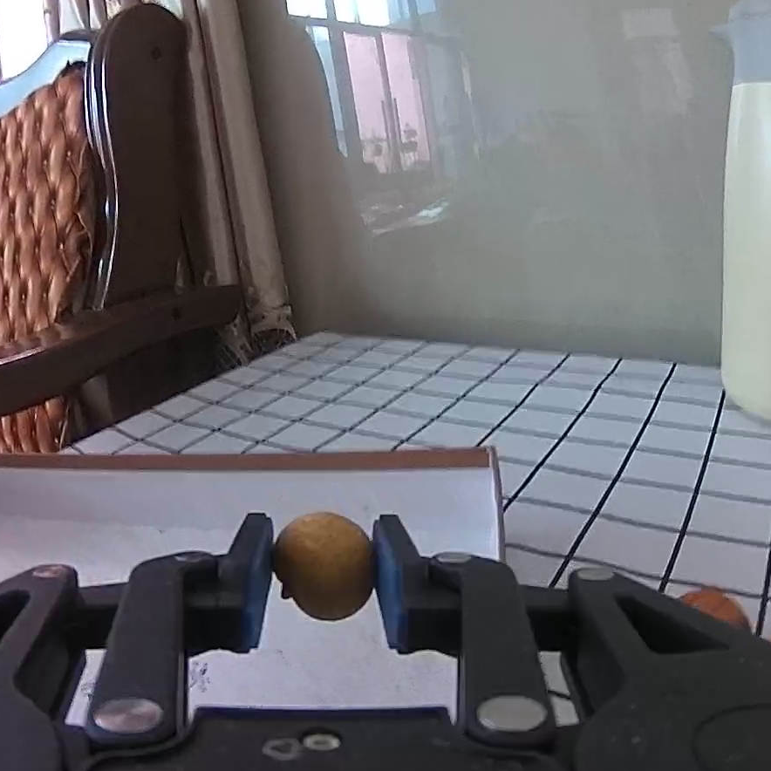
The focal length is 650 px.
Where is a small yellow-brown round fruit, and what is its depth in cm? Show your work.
Pixel: (321, 561)
Opposite edges: (323, 512), (323, 619)
Apparent size = 619 − 512 = 107 px
Real size ≈ 2.1 cm
Distance = focal length × real size ÷ apparent size = 650 × 2.1 ÷ 107 = 12.8 cm
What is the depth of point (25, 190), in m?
0.707
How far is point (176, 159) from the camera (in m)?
0.680
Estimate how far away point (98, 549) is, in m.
0.329
